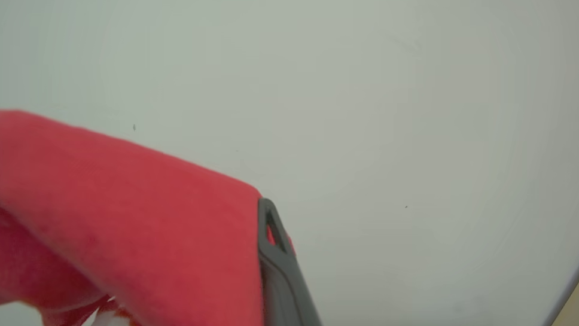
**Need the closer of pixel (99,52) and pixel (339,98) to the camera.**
pixel (99,52)

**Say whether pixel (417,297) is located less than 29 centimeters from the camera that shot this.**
no

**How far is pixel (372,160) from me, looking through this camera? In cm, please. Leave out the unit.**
52.9

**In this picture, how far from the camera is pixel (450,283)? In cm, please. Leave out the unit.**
66.9

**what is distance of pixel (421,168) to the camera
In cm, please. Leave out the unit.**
56.1

